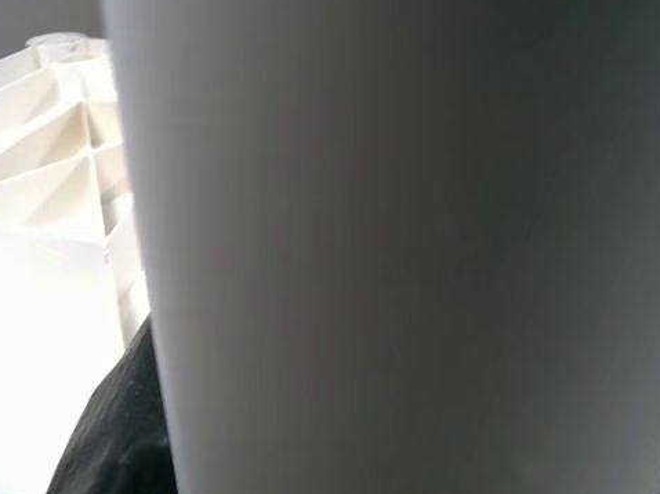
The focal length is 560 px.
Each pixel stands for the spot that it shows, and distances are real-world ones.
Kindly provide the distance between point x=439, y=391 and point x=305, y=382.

From point x=439, y=391 to point x=305, y=382 it is 1.4 centimeters.

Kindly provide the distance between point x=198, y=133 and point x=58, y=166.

From point x=198, y=133 to point x=58, y=166 it is 26.9 centimeters.

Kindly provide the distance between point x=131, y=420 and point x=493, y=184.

From point x=131, y=420 to point x=493, y=184 it is 4.7 centimeters.

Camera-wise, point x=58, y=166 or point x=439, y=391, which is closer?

Out of point x=58, y=166 and point x=439, y=391, closest to the camera is point x=439, y=391.

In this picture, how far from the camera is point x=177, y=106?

Point x=177, y=106 appears at a camera distance of 5.3 centimeters.

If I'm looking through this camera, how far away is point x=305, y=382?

From where the picture was taken, point x=305, y=382 is about 5.9 centimeters away.

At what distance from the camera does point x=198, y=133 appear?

The picture puts point x=198, y=133 at a depth of 5.3 centimeters.

